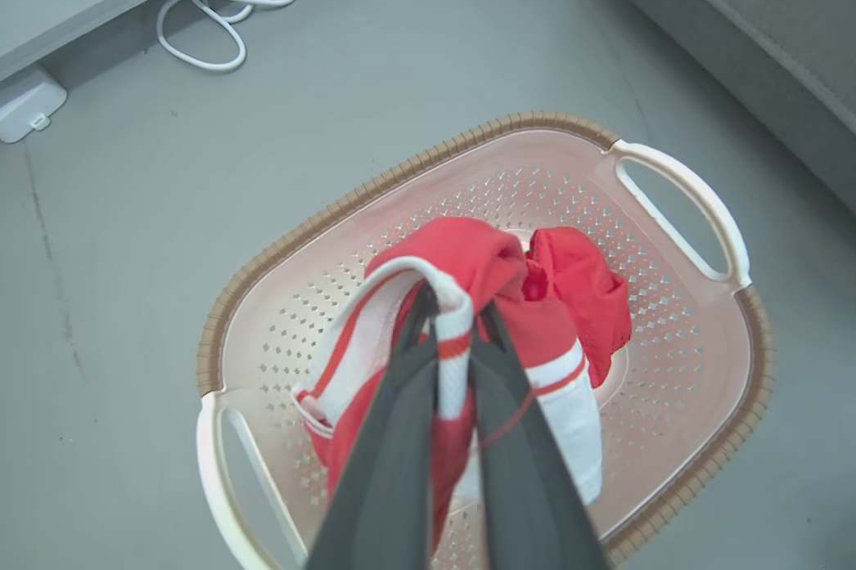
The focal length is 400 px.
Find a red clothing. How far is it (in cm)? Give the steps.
Location: (583, 288)
Endpoints: (533, 234), (620, 347)
Size in pixels = √((620 − 533)² + (347 − 234)²) = 143 px
Real size ≈ 10.3 cm
Distance = focal length × real size / size in pixels = 400 × 10.3 / 143 = 28.8 cm
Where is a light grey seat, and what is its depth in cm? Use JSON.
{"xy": [841, 80], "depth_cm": 28.1}
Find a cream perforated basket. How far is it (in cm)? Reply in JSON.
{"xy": [678, 365], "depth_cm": 27.0}
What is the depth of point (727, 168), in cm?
41.6
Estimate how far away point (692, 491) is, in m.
0.189
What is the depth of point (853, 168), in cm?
31.6
